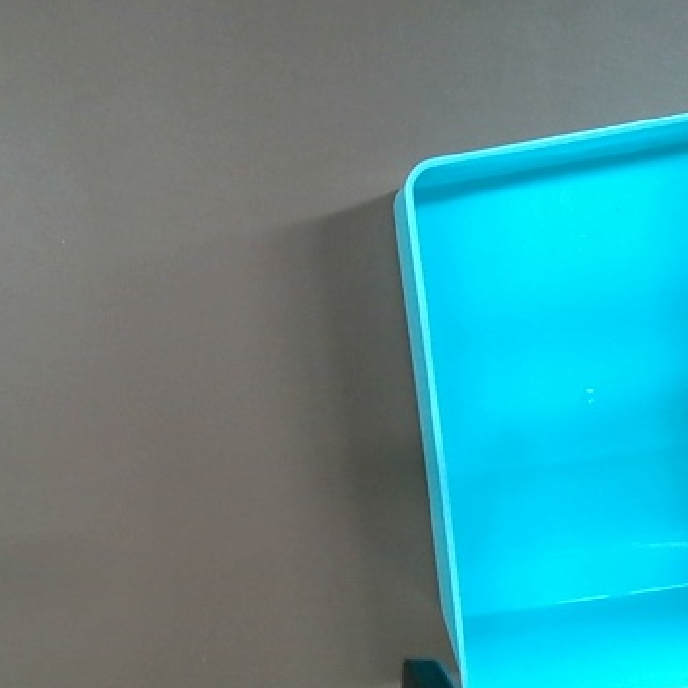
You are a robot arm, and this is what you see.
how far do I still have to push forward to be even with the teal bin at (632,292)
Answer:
32.5 centimetres
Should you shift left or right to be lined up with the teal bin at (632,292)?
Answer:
right
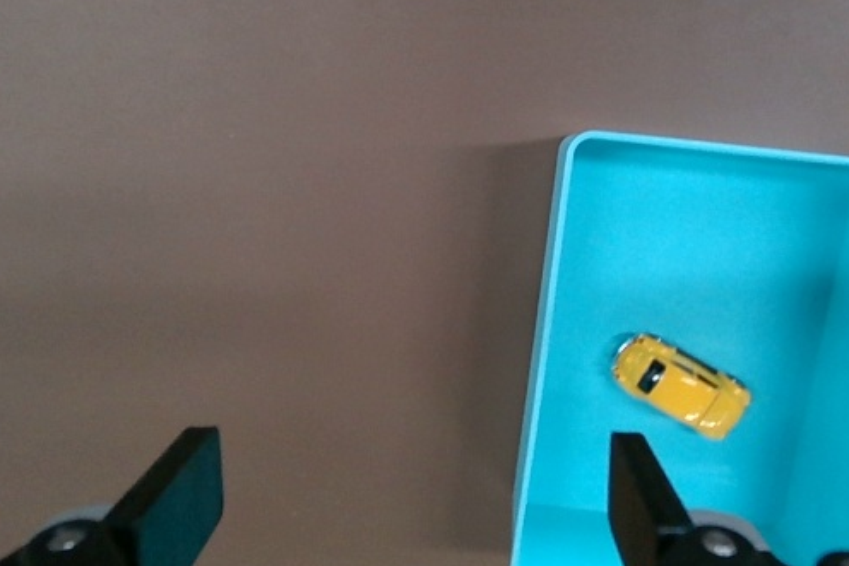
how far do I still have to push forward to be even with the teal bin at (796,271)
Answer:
33.2 centimetres
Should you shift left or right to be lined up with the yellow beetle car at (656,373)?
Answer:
right
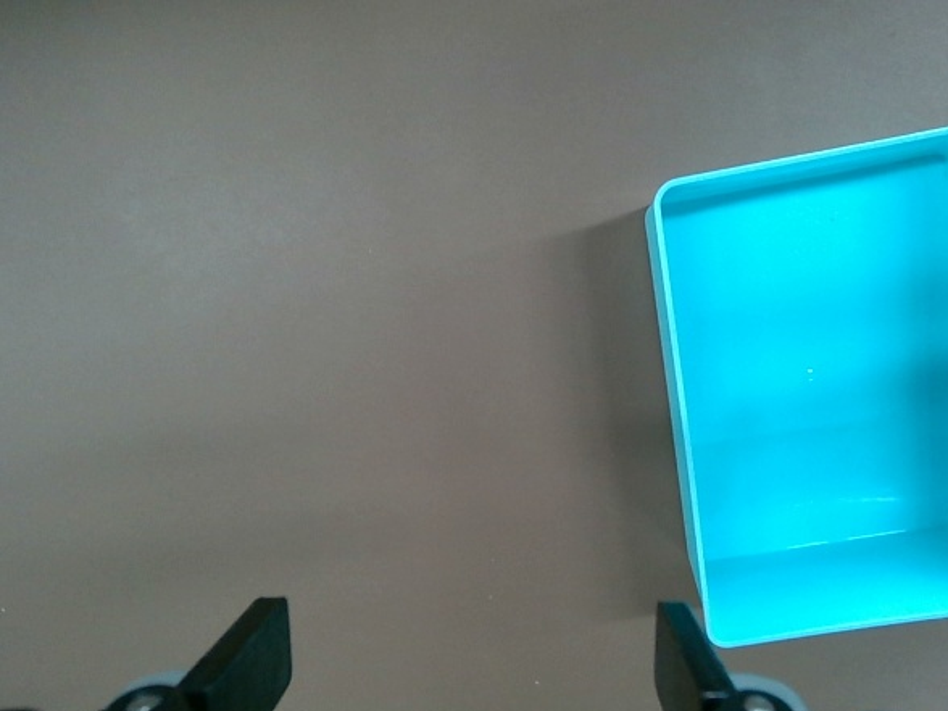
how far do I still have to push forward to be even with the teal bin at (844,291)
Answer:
32.3 centimetres
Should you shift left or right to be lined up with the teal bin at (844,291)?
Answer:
right
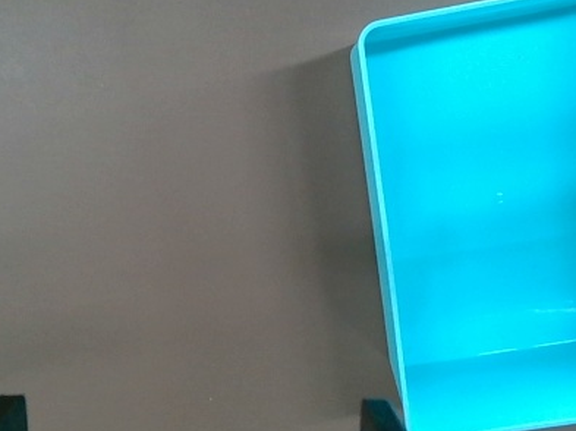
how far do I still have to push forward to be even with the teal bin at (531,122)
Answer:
32.5 centimetres
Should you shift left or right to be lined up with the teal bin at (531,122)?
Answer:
right
